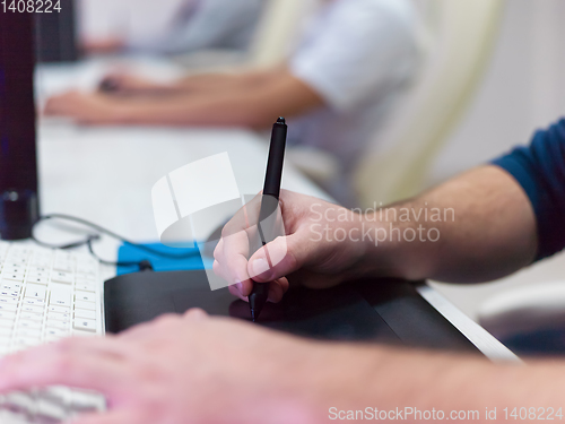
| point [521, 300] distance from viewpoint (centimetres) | 65.3 |
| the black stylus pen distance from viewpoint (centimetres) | 58.0 |
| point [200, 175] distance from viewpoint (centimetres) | 61.9 |
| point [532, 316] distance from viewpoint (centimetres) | 64.5 |
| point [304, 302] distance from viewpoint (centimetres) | 56.0 |
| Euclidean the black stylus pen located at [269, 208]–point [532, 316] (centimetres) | 23.8 |
